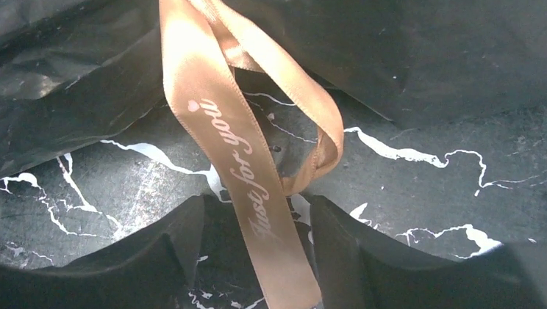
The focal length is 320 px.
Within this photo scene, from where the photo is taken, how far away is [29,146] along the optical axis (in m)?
0.099

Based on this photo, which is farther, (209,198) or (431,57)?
(209,198)

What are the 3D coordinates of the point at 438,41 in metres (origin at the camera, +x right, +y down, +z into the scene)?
(0.044, -0.030, 0.087)

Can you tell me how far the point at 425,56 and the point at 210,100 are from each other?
0.221 ft

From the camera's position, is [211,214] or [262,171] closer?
[262,171]

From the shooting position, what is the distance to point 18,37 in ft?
0.265

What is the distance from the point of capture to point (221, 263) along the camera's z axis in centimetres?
15.1

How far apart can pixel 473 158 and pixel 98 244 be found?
0.190 m

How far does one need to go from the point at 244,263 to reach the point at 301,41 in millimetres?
106

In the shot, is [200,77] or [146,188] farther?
[146,188]

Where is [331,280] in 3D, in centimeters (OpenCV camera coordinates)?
(2.0, 4.2, 10.7)

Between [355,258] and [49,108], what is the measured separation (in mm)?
95

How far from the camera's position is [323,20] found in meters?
0.088

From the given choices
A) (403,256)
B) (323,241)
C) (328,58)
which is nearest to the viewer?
(403,256)

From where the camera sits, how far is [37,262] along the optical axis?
0.144m

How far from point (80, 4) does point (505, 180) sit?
19.7cm

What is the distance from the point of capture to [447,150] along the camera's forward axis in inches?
6.43

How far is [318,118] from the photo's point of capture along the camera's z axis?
0.101 metres

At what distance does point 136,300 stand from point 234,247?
8.1 cm

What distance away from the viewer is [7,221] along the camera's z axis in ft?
0.475

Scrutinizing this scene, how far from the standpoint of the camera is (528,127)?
16.8 cm

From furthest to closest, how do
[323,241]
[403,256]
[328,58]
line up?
[323,241] > [328,58] > [403,256]

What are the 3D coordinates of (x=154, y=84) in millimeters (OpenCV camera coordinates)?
(-43, -25, 113)
